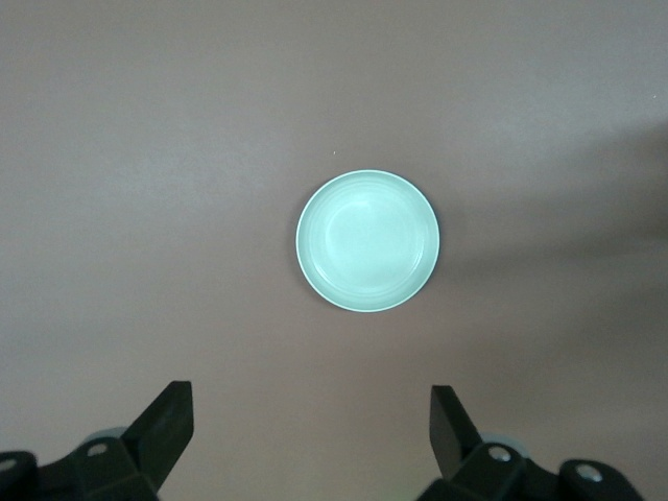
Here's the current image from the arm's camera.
Which lies at the greater depth: the surface at column 126, row 411 or the surface at column 199, row 51? Answer in a sentence. That would be the surface at column 126, row 411.
What's the depth to the surface at column 148, row 64 in cm? Answer in a sentence. Its depth is about 51.7 cm.
How far away from the viewer does the surface at column 499, row 219 sit in cm? Tell me briefly. Looks like 53.9 cm.
distance camera the surface at column 230, row 414
Measure in cm. Tell me briefly. Maybe 59.0 cm.
Report the point-to-point distance between the surface at column 329, row 419 and the surface at column 224, row 201. Measure in cm. Tell me briefly. ~34.3 cm
Quick one: depth of the surface at column 329, row 419 in cm? Tell me briefly. Roughly 58.8 cm from the viewpoint.
What distance separates the surface at column 224, row 201 from the camera in cm? Tell me briefly. Close to 54.4 cm.
Now find how far the surface at column 148, row 64 is from the surface at column 499, row 219. Measure in cm. Answer in a sentence. I'd say 50.0 cm.
